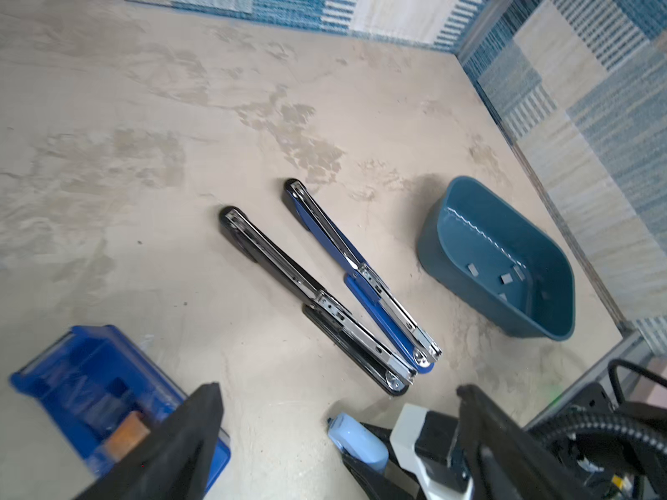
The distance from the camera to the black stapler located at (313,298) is 32 centimetres.
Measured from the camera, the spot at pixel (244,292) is 32 centimetres away.
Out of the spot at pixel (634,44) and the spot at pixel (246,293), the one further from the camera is the spot at pixel (634,44).
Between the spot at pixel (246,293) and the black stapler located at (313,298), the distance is 8 centimetres.
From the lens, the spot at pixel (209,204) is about 34 centimetres away.
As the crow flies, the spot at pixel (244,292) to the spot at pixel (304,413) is 14 centimetres.
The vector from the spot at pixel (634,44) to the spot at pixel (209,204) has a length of 76 centimetres.
